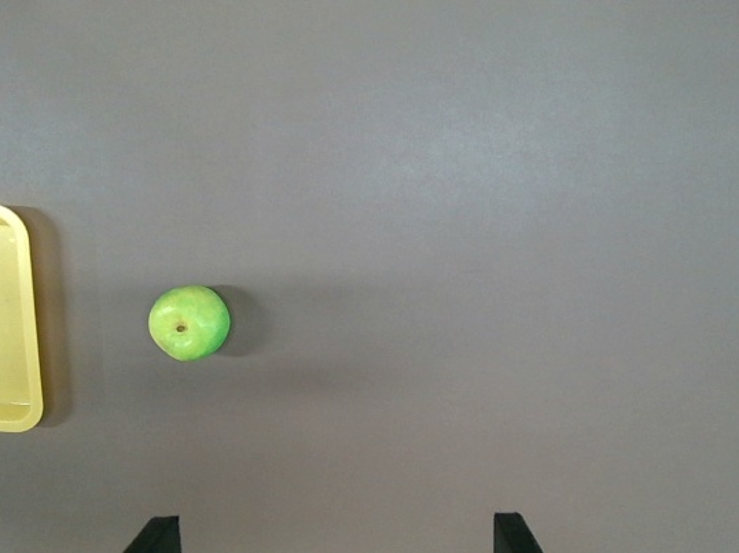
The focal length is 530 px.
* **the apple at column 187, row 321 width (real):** 78 mm
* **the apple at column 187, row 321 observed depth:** 546 mm
